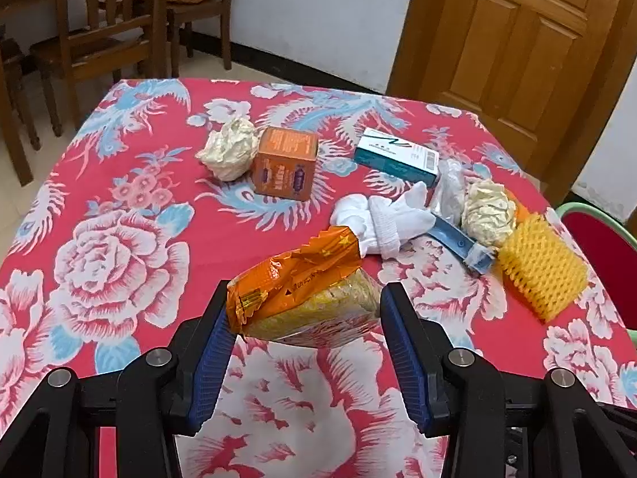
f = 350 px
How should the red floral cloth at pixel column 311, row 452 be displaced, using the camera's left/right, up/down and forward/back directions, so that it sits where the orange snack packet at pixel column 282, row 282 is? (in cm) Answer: 1 cm to the left; 11 cm up; 6 cm back
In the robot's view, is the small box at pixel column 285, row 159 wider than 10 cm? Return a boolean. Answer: false
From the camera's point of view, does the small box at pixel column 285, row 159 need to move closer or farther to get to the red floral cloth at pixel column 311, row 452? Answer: closer
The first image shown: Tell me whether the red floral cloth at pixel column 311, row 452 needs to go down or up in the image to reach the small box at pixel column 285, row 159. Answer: up
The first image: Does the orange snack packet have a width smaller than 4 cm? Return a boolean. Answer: true
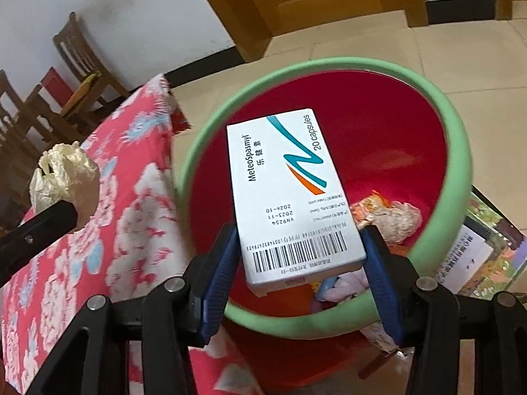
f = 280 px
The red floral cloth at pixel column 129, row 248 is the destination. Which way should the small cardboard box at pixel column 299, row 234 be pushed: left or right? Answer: left
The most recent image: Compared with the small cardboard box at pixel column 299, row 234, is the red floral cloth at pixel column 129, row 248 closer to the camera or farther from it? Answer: farther
